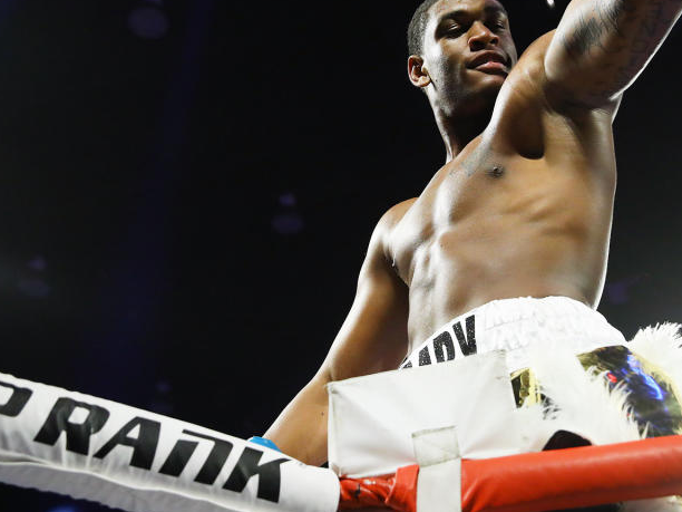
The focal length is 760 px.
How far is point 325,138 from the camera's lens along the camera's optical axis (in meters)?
6.02

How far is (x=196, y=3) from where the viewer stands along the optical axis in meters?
5.40

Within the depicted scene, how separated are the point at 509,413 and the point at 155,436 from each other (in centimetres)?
42

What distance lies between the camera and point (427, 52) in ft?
7.03

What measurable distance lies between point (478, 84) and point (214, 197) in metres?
4.66

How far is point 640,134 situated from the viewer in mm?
5752

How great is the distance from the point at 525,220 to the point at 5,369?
6015 mm

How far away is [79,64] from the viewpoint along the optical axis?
18.5 feet

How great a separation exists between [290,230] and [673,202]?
324 centimetres

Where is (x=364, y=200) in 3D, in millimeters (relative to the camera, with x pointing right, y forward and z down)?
(204, 6327, -466)

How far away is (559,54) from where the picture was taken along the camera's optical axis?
142 cm

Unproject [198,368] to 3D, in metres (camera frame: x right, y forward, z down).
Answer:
(-1.24, 6.88, 0.99)

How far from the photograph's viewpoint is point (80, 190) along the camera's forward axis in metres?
6.26

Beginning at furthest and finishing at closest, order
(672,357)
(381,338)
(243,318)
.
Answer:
(243,318) → (381,338) → (672,357)

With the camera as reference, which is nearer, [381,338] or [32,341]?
[381,338]

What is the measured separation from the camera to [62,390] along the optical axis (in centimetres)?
86

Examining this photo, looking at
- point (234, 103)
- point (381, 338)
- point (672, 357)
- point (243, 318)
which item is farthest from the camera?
point (243, 318)

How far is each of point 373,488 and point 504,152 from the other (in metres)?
0.90

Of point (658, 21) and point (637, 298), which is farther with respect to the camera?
point (637, 298)

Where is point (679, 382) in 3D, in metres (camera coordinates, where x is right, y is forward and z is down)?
(0.53, 1.15, 0.20)

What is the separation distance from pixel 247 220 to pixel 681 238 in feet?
12.2

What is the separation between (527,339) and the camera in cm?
122

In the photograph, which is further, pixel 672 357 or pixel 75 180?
pixel 75 180
